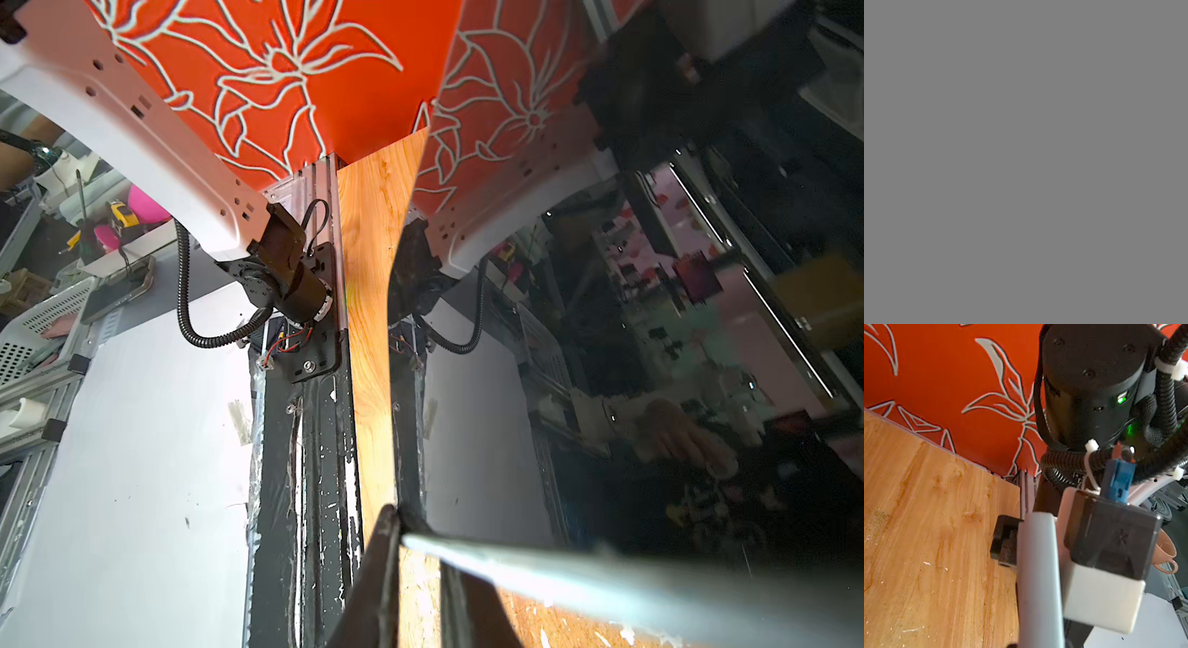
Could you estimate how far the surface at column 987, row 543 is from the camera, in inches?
About 23.6in
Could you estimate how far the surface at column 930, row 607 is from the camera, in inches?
About 17.9in
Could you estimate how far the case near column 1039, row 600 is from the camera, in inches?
About 3.1in
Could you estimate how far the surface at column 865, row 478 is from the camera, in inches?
About 21.2in
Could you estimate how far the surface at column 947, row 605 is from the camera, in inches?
About 18.5in
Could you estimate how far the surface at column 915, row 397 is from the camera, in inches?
About 28.4in
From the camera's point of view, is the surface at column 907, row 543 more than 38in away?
No
